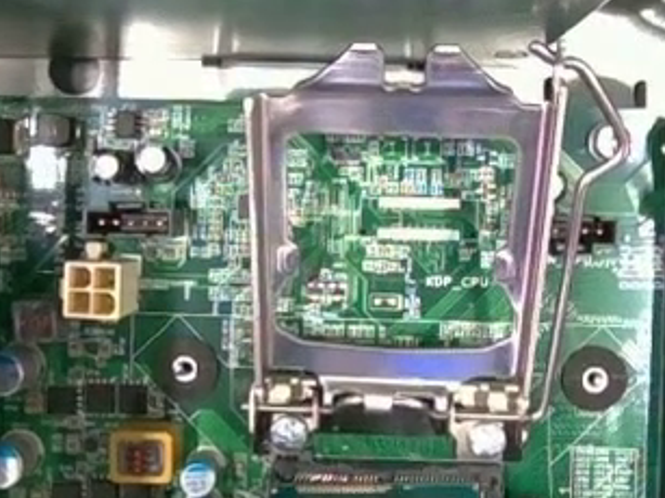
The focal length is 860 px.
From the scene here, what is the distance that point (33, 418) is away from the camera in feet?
0.53

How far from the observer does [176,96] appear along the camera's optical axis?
161 millimetres

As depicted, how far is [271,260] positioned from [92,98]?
0.153 ft

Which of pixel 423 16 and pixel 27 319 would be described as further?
pixel 27 319

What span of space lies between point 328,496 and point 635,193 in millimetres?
78

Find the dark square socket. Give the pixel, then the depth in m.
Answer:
(384, 488), 0.155 m

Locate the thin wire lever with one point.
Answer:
(572, 241)

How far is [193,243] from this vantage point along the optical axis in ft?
0.52

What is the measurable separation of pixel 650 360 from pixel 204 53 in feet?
0.33

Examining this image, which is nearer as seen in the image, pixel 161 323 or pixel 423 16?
pixel 423 16

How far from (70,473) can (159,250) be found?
4.5cm

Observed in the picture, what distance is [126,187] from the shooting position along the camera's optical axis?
157mm

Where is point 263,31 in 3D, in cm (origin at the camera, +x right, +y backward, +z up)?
(-1.1, -13.6, 3.5)

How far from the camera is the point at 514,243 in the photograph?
0.460ft

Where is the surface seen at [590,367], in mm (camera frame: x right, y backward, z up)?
(47, -157, -21)

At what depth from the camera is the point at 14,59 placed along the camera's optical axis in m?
0.16

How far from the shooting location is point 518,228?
0.452 feet

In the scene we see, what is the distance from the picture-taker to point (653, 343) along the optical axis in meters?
0.16
